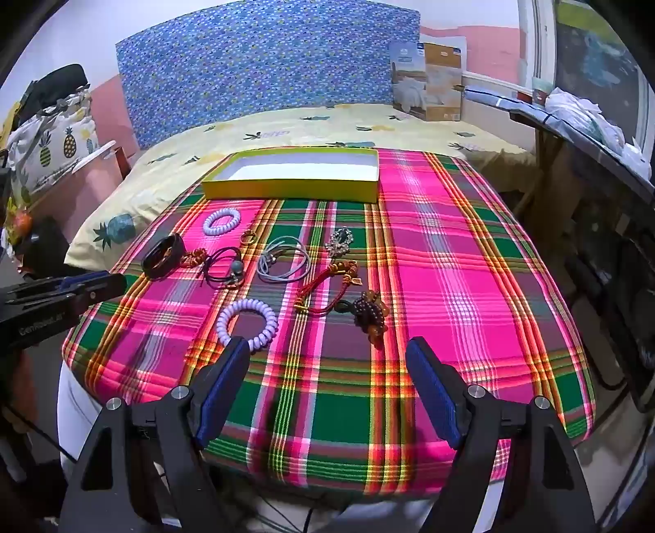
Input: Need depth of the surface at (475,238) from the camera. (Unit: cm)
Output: Close to 26.6 cm.
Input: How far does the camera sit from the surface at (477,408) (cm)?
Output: Estimated at 6.2 cm.
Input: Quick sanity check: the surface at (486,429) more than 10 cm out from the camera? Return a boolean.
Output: false
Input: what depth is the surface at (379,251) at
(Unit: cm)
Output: Looks like 24.9 cm.
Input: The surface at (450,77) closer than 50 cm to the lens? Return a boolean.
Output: false
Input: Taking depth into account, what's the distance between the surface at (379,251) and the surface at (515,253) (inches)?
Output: Around 7.1 in, point to point.
